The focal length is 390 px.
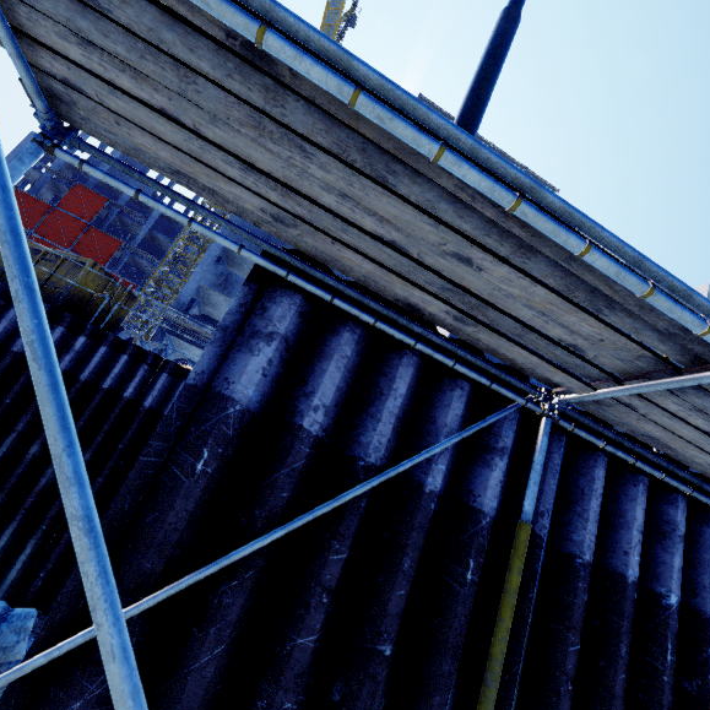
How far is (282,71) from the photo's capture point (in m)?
1.54

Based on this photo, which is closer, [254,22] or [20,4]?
[254,22]

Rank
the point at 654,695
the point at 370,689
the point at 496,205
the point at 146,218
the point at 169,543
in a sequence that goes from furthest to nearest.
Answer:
the point at 146,218, the point at 654,695, the point at 370,689, the point at 169,543, the point at 496,205

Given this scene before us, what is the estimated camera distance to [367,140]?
66.6 inches

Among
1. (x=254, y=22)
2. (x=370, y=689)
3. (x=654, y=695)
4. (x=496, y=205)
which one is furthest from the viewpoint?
(x=654, y=695)

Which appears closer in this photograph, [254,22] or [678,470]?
[254,22]

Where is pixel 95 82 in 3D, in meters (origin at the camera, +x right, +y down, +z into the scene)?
(-1.31, -1.38, 2.01)

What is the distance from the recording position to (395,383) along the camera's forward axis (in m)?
2.94

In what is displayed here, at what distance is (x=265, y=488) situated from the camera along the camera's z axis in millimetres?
2533

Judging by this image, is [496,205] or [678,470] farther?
[678,470]

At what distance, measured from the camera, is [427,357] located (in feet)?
10.5

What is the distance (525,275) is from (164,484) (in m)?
2.42

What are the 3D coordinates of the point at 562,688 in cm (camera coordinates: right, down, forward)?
(150, 240, 281)

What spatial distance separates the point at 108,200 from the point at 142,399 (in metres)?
49.6

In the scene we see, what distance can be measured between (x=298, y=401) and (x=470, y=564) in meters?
1.70

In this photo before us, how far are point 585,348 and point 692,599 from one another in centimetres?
292

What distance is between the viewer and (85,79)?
2013 millimetres

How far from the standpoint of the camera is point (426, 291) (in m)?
2.53

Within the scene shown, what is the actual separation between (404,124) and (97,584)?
1.55 meters

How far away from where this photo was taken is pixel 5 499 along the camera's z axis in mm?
8392

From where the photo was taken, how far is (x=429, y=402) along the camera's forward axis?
3123 mm

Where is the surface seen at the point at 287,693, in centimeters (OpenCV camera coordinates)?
(-39, 195, 228)

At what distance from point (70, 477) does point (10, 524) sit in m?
10.5
